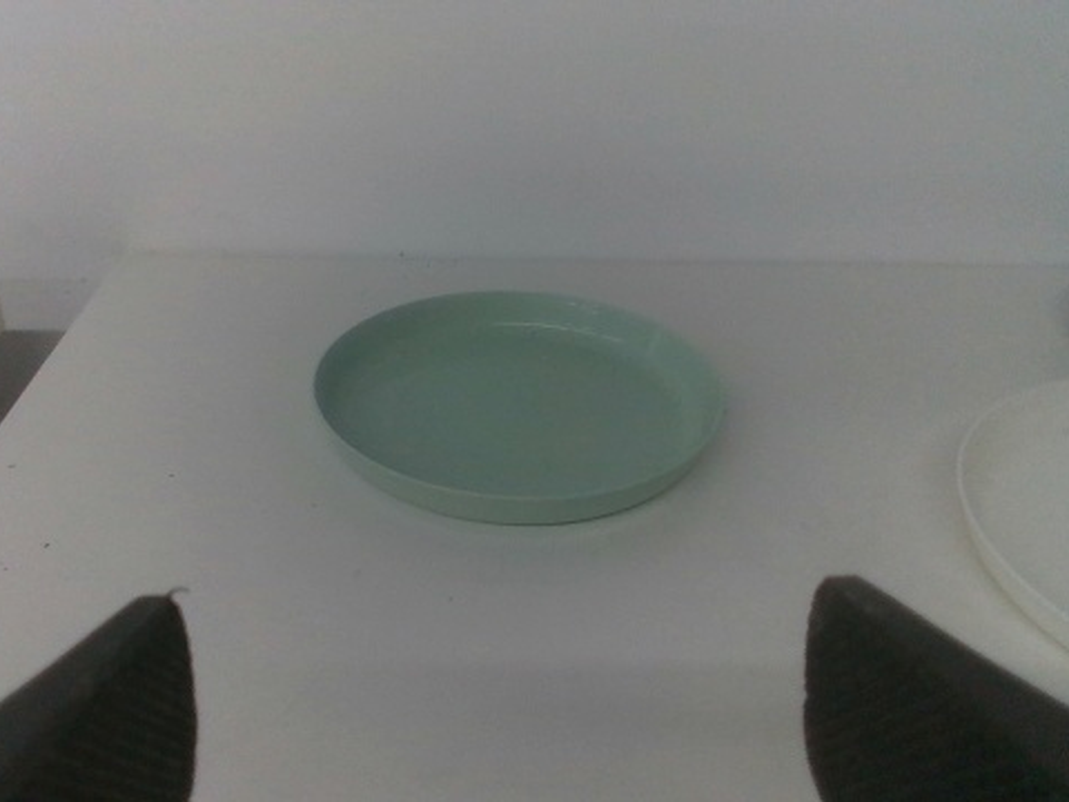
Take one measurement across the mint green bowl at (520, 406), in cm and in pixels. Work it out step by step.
True size ≈ 18.4 cm
Edge pixels: (319, 408), (722, 408)
Size in pixels = 722 - 319 = 403 px
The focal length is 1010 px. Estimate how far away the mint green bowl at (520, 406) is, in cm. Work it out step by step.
Distance from the camera = focal length · true size / size in pixels = 1010 · 18.4 / 403 = 46.1 cm
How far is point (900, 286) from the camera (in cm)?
61.3
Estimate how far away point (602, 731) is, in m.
0.32
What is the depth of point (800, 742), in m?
0.32
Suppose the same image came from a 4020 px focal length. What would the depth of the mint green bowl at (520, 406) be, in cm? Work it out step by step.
Distance from the camera = focal length · true size / size in pixels = 4020 · 18.4 / 403 = 183.5 cm
